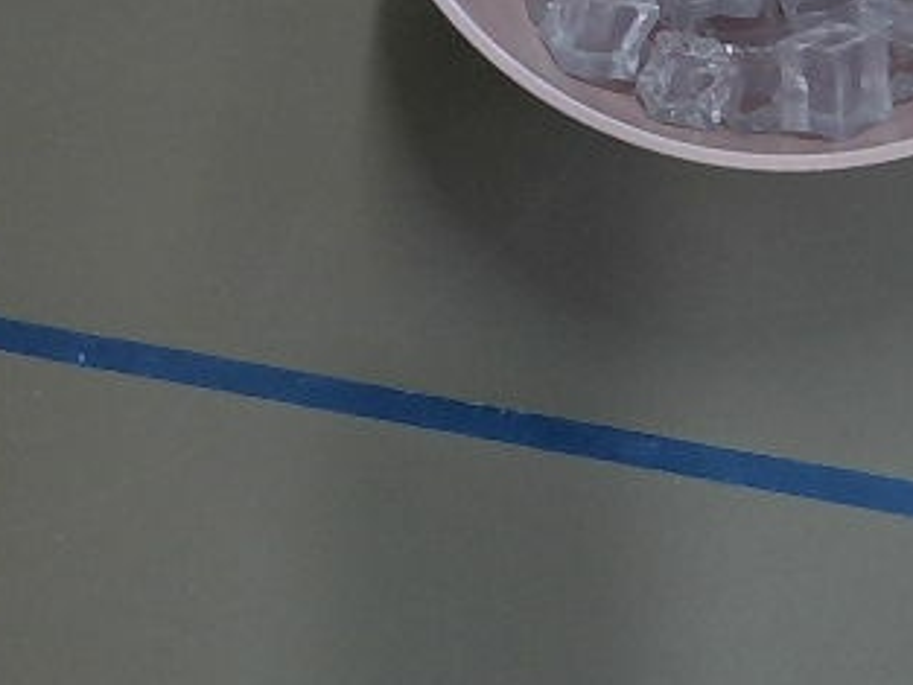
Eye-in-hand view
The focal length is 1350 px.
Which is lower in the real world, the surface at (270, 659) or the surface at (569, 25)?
the surface at (270, 659)
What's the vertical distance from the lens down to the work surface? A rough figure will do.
392 mm
